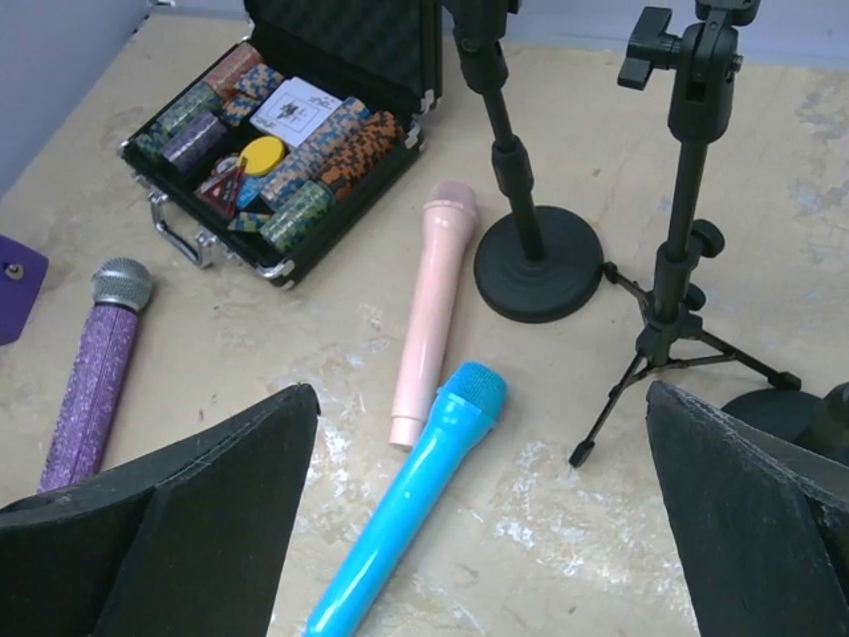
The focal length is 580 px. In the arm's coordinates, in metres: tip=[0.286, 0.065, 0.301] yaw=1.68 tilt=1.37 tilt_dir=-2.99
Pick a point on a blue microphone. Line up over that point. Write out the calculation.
Blue microphone: pixel (474, 392)
Where the gripper would land: (573, 584)
Gap right in the image: about -0.055 m
Gap up in the image: about 0.121 m
Image right, in the arm's axes = (cos(yaw), sin(yaw)) = (cos(1.68), sin(1.68)) = (-0.109, 0.994)
Image up, in the arm's axes = (-sin(yaw), cos(yaw)) = (-0.994, -0.109)
Move = gap right * image right + gap up * image up = -0.055 * (-0.109, 0.994) + 0.121 * (-0.994, -0.109) = (-0.114, -0.068) m
Target = tip + move = (0.286, 0.065) + (-0.114, -0.068) = (0.172, -0.003) m
Length of the move = sqrt((-0.114)^2 + (-0.068)^2) = 0.133 m
Lined up already (within 0.02 m)? 0.133 >= 0.02, so no
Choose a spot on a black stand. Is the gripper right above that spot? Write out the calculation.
Black stand: pixel (536, 268)
Where the gripper would land: (573, 584)
Gap right in the image: about -0.007 m
Gap up in the image: about 0.235 m
Image right, in the arm's axes = (cos(yaw), sin(yaw)) = (cos(1.68), sin(1.68)) = (-0.109, 0.994)
Image up, in the arm's axes = (-sin(yaw), cos(yaw)) = (-0.994, -0.109)
Move = gap right * image right + gap up * image up = -0.007 * (-0.109, 0.994) + 0.235 * (-0.994, -0.109) = (-0.233, -0.033) m
Target = tip + move = (0.286, 0.065) + (-0.233, -0.033) = (0.053, 0.032) m
Length of the move = sqrt((-0.233)^2 + (-0.033)^2) = 0.235 m
Lined up (within 0.02 m)? 0.235 >= 0.02, so no
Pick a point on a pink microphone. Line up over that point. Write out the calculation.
Pink microphone: pixel (450, 209)
Where the gripper would land: (573, 584)
Gap right in the image: about -0.073 m
Gap up in the image: about 0.286 m
Image right, in the arm's axes = (cos(yaw), sin(yaw)) = (cos(1.68), sin(1.68)) = (-0.109, 0.994)
Image up, in the arm's axes = (-sin(yaw), cos(yaw)) = (-0.994, -0.109)
Move = gap right * image right + gap up * image up = -0.073 * (-0.109, 0.994) + 0.286 * (-0.994, -0.109) = (-0.276, -0.104) m
Target = tip + move = (0.286, 0.065) + (-0.276, -0.104) = (0.010, -0.039) m
Length of the move = sqrt((-0.276)^2 + (-0.104)^2) = 0.295 m
Lined up already (within 0.02 m)? 0.295 >= 0.02, so no
